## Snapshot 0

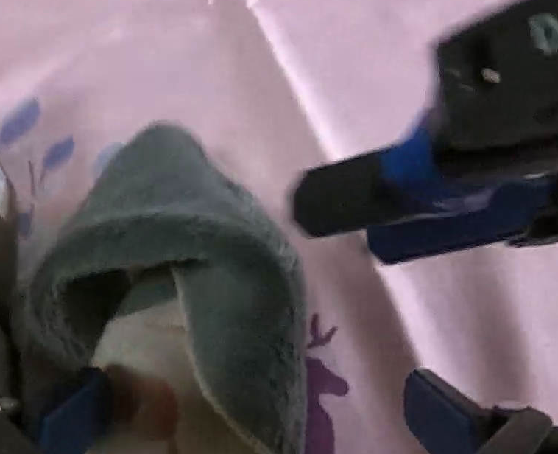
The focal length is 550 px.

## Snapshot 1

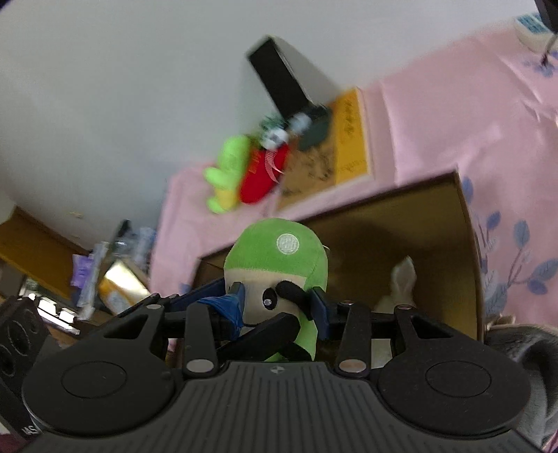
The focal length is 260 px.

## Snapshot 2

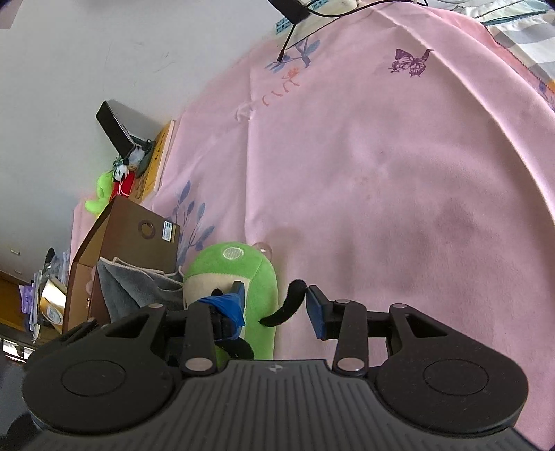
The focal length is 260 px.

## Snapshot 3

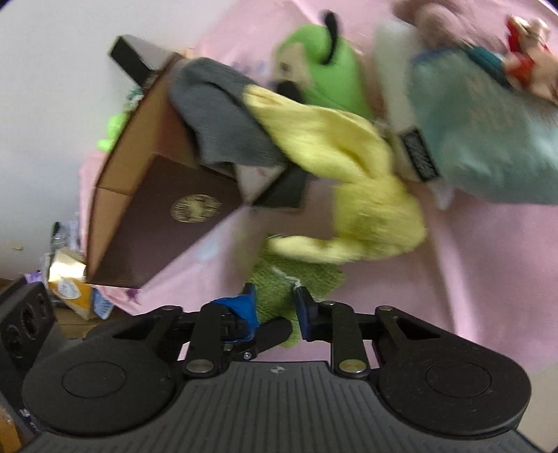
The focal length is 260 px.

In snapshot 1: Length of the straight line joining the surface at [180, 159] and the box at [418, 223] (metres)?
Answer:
The actual distance between the surface at [180, 159] and the box at [418, 223] is close to 0.694 m.
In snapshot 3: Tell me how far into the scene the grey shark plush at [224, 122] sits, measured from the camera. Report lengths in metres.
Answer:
The camera's distance to the grey shark plush at [224, 122] comes out to 0.188 m.
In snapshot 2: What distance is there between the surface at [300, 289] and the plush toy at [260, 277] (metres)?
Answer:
As the crow flies, the surface at [300, 289] to the plush toy at [260, 277] is 0.031 m.
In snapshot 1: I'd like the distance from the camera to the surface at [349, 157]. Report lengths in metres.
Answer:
Relative to the camera, the surface at [349, 157] sits at a depth of 0.366 m.
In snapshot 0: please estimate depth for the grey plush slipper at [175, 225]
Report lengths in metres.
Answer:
The camera depth at the grey plush slipper at [175, 225] is 0.128 m.
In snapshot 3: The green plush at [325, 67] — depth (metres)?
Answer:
The distance from the camera to the green plush at [325, 67] is 0.142 m.
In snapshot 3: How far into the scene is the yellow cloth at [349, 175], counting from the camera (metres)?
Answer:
Relative to the camera, the yellow cloth at [349, 175] sits at a depth of 0.125 m.
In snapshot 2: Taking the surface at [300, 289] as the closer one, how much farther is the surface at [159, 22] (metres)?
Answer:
The front-to-back separation from the surface at [300, 289] back to the surface at [159, 22] is 0.223 m.
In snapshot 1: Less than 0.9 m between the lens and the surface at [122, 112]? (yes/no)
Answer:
yes
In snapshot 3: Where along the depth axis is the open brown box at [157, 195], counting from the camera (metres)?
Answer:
The camera depth at the open brown box at [157, 195] is 0.207 m.
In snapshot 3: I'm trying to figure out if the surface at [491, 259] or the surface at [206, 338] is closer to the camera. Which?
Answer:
Of the two, the surface at [491, 259] and the surface at [206, 338], the one nearest the camera is the surface at [206, 338].
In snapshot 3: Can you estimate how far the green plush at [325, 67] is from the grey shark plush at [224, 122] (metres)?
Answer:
The distance separating the grey shark plush at [224, 122] and the green plush at [325, 67] is roughly 0.088 m.
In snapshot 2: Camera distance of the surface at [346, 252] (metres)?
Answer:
The depth of the surface at [346, 252] is 0.178 m.
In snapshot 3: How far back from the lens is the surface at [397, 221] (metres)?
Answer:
The distance between the lens and the surface at [397, 221] is 0.117 m.
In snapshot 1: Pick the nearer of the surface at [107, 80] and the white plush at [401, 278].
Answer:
In the depth comparison of the surface at [107, 80] and the white plush at [401, 278], the closer one is the white plush at [401, 278].
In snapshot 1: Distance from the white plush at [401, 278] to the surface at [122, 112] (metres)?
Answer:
The vector from the surface at [122, 112] to the white plush at [401, 278] has a length of 0.739 m.
